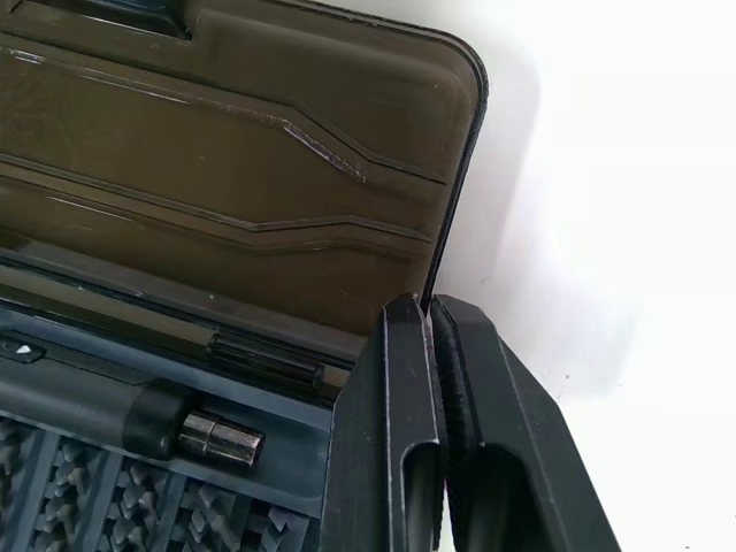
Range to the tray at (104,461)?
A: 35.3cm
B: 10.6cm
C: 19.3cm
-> B: 10.6cm
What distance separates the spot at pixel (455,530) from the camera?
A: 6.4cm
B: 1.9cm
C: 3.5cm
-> A: 6.4cm
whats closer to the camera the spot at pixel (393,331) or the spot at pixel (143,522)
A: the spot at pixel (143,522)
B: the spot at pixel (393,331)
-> B: the spot at pixel (393,331)
